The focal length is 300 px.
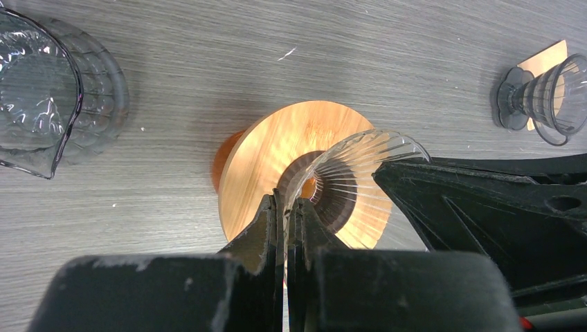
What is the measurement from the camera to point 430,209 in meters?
0.15

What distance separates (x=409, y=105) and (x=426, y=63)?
6.0 centimetres

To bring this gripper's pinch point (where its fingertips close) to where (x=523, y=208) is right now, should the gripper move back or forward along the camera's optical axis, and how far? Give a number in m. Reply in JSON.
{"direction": "back", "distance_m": 0.033}

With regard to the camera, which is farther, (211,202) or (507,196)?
(211,202)

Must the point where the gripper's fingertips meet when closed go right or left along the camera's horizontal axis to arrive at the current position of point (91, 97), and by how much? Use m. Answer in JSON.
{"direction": "left", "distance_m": 0.125}

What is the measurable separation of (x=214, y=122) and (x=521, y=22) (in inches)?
19.24

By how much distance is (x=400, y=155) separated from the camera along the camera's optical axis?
0.552ft

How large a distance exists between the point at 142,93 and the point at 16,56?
0.08 meters

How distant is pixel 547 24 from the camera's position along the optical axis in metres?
0.48

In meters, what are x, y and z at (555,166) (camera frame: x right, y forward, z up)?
(0.114, 0.129, 0.000)

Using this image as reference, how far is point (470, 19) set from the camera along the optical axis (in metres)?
0.41

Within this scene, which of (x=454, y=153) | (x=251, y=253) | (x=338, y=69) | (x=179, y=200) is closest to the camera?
(x=251, y=253)

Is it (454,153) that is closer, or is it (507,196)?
(507,196)

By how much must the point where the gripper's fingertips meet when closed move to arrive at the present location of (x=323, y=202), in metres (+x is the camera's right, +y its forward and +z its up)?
(0.024, 0.057, -0.006)

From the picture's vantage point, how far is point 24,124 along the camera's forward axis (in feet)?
0.76

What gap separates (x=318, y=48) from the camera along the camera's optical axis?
1.065 feet

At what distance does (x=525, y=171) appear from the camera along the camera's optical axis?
0.13 m

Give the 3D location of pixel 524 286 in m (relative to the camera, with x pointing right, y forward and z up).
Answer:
(0.096, 0.123, -0.050)

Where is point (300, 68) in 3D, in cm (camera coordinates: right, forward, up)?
(0.8, 32.0, 10.6)

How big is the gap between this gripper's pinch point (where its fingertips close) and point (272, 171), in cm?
2.9

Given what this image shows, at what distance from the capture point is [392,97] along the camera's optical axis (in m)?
0.37

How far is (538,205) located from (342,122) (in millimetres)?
106

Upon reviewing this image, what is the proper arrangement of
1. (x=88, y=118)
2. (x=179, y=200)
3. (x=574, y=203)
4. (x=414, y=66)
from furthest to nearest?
1. (x=414, y=66)
2. (x=179, y=200)
3. (x=88, y=118)
4. (x=574, y=203)

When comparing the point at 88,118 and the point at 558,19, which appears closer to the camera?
the point at 88,118

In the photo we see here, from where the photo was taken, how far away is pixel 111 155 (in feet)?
0.86

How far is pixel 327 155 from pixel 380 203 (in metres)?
0.05
